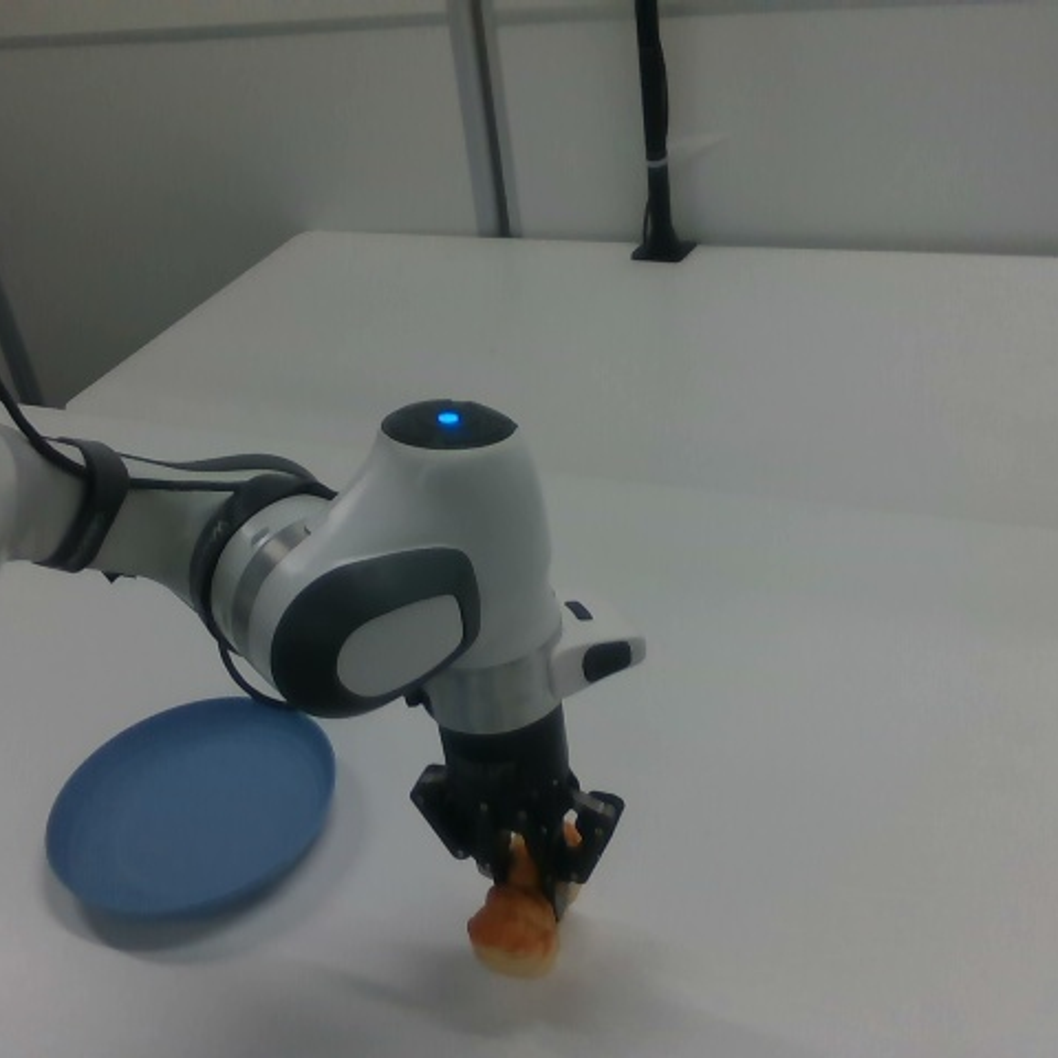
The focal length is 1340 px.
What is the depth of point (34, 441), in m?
0.627
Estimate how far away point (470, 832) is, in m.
0.857
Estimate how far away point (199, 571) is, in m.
0.697
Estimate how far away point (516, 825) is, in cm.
80.2
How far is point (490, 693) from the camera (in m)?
0.721
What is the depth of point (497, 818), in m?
0.818
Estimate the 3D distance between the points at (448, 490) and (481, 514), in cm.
2.3
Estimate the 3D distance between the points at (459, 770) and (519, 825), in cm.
6.0
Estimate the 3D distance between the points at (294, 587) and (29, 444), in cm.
13.9
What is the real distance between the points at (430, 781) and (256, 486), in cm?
23.7
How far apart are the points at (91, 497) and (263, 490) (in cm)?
8.9
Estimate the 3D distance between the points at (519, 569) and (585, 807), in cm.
18.2
